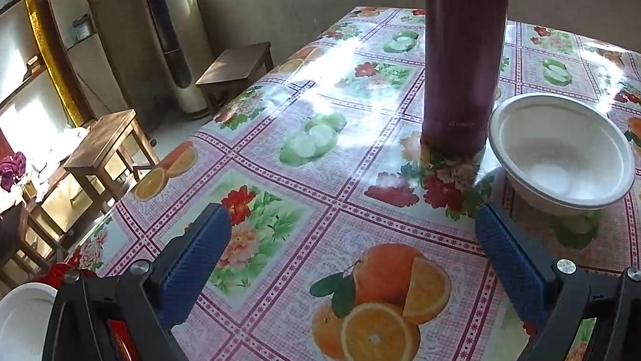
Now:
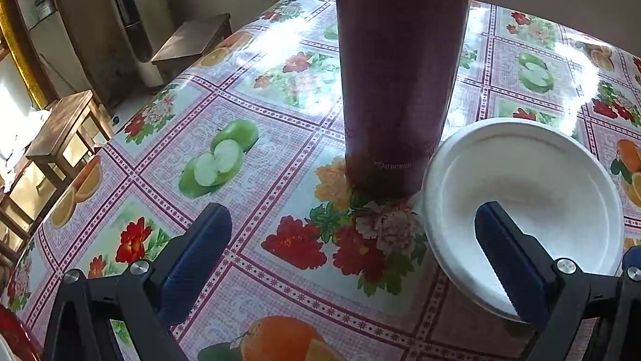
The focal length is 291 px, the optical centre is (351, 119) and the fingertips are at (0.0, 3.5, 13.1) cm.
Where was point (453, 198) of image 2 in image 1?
[509, 147]
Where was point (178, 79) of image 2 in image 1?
[261, 82]
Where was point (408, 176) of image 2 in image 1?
[473, 135]
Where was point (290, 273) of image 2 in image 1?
[391, 211]
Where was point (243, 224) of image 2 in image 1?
[346, 180]
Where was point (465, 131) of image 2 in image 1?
[511, 100]
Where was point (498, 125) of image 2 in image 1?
[533, 98]
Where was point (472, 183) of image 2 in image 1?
[518, 141]
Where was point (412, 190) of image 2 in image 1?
[475, 149]
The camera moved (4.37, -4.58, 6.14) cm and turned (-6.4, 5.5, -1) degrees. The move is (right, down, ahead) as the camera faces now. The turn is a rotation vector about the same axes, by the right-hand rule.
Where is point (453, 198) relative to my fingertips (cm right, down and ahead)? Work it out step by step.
Match in image 1: (509, 147)
Lens distortion: large, but it mostly cancels out here
Without the rotation = (509, 147) rotated by (6.4, -5.5, 1) degrees = (474, 116)
Disparity in y = 116 − 198 = -82 px
Pixels from centre = 116 − 119 = -3 px
Depth = (focal length × move down − pixels from centre × move ahead) ÷ disparity = (291 × (-4.58) − (-3) × 6.14) ÷ (-82) = (-1332.78 − (-18.42)) ÷ (-82) = -1314.36 ÷ (-82) = 16.0 cm
Right of the camera ≈ 6.0 cm
Down from the camera ≈ 4.6 cm
From the fingertips = (right, down, depth) − fingertips = (6.0, 4.6, 16.0) − (0.0, 3.5, 13.1) = (6.0, 1.1, 2.9) cm
Is that point where the fingertips would close? no
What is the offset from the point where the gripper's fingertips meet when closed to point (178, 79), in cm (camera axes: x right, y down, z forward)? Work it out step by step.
Match in image 1: (261, 82)
Lens distortion: too large to triangulate
Depth ≈ 28.4 cm
Right of the camera ≈ -19.6 cm
Down from the camera ≈ -4.5 cm
From the fingertips = (right, down, depth) − fingertips = (-19.6, -4.5, 28.4) − (0.0, 3.5, 13.1) = (-19.6, -8.0, 15.3) cm
Is that point where the fingertips would close? no
